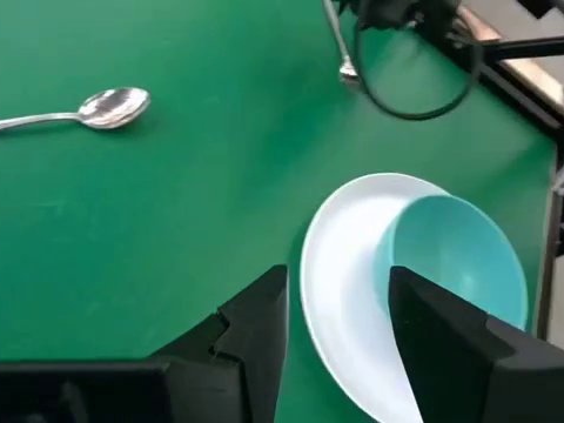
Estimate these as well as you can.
For the spoon at (115,106) versus the plate at (344,307) in the camera frame, the vertical direction is up.
Best lateral move for the gripper to clear the plate at (344,307): left.
Increasing the gripper's distance from the spoon at (115,106) requires a lateral move to the right.
